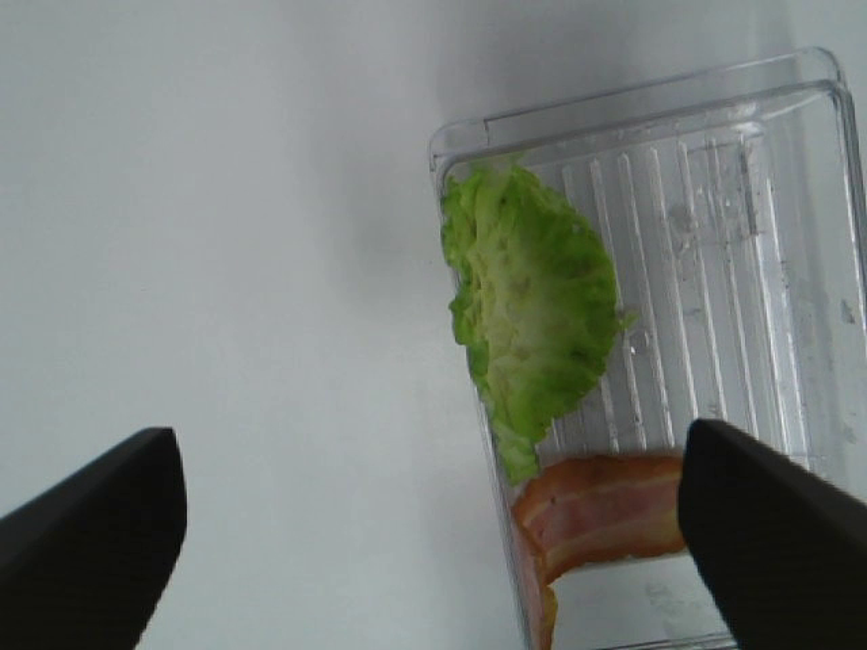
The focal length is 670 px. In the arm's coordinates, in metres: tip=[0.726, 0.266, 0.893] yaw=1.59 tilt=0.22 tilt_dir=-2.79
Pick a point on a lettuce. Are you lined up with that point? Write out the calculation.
Lettuce: at (537, 324)
Going straight down, the gripper lands at: (451, 313)
Gap right in the image ≈ 0.034 m
Gap up in the image ≈ -0.002 m
Image right, in the arm's axes = (cos(yaw), sin(yaw)) = (cos(1.59), sin(1.59)) = (-0.019, 1.000)
Image up, in the arm's axes = (-sin(yaw), cos(yaw)) = (-1.000, -0.019)
Move = gap right × image right + gap up × image up = 0.034 × (-0.019, 1.000) + (-0.002) × (-1.000, -0.019) = (0.001, 0.034) m
Goal = tip + move = (0.726, 0.266) + (0.001, 0.034) = (0.727, 0.300) m
Length of the move = √(0.001² + 0.034²) = 0.034 m
Lined up (within 0.02 m)? 0.034 ≥ 0.02, so no
